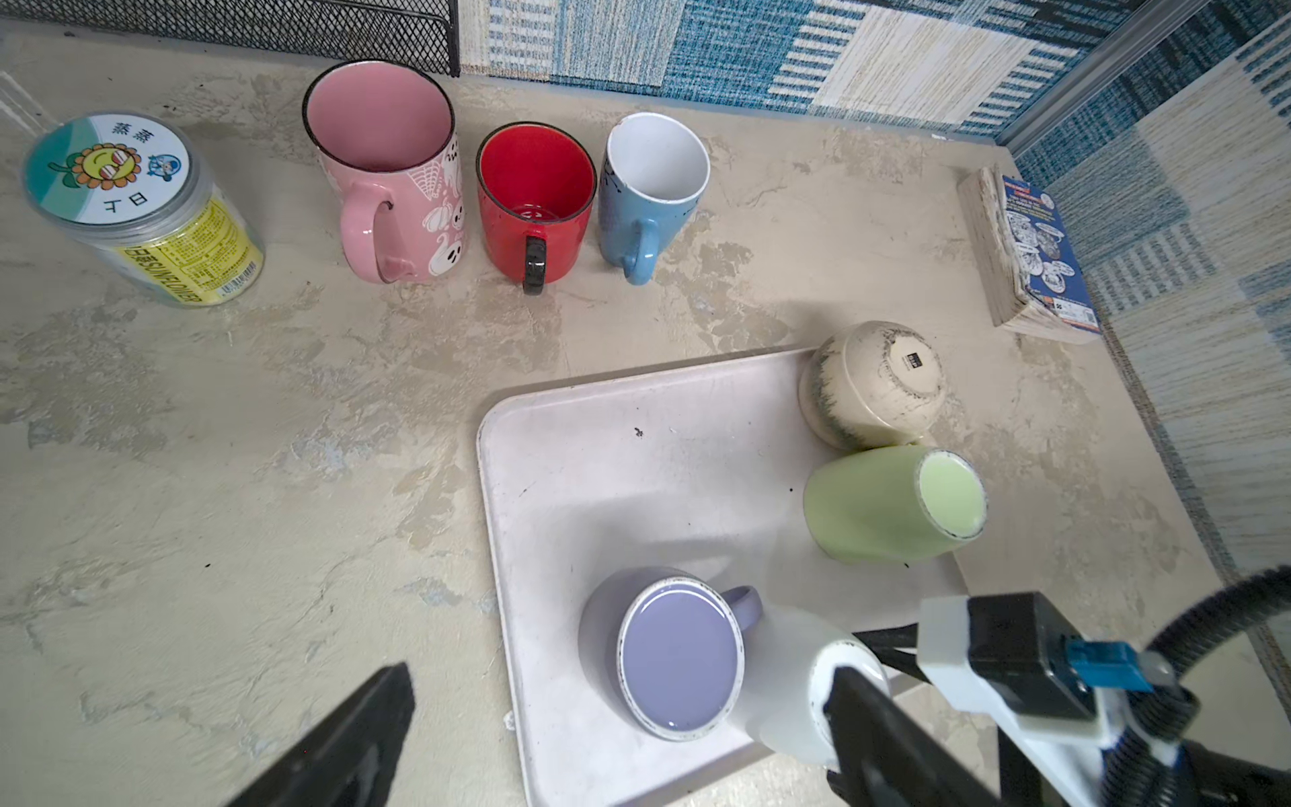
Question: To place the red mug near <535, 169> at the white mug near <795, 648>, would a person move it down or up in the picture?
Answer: down

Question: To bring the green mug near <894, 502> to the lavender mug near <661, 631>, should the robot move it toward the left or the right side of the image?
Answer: left

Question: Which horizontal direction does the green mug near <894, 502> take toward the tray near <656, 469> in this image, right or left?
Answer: left

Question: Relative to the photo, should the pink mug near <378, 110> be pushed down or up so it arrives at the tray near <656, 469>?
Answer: down

